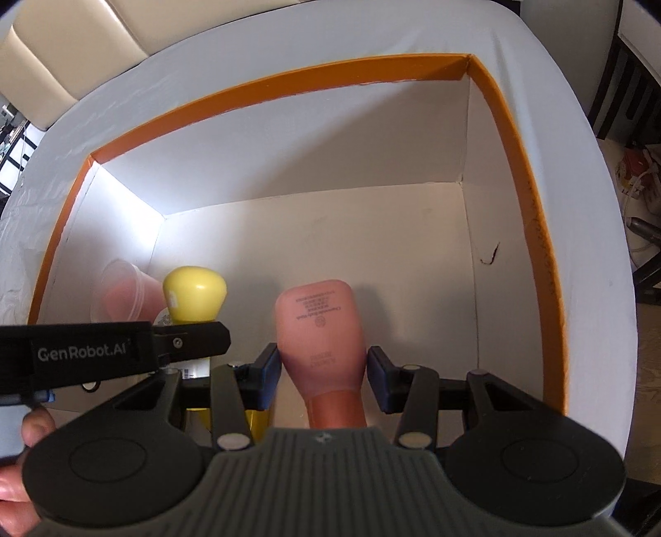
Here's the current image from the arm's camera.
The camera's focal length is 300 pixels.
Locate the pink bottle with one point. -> [320, 326]
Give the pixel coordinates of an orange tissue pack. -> Not in view.
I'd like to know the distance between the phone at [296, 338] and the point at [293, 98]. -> Can't see any phone.
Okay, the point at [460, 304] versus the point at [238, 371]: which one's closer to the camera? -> The point at [238, 371].
